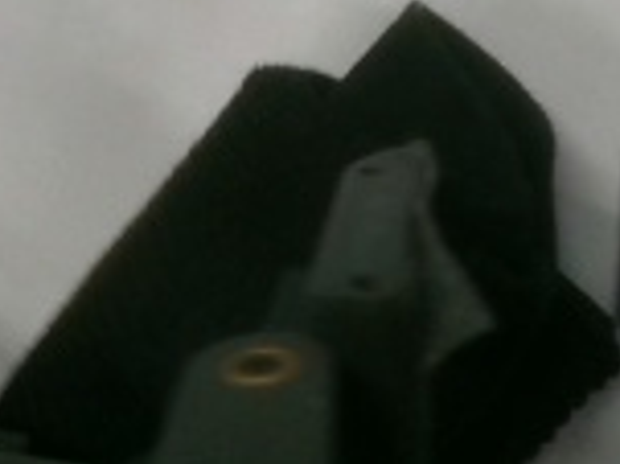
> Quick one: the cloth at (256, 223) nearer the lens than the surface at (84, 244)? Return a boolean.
True
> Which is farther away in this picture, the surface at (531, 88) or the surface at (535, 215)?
The surface at (531, 88)
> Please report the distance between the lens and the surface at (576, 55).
0.133 m
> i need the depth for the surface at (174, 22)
0.184 m
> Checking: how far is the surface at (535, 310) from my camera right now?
0.106 m
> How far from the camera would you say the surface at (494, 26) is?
0.141 m
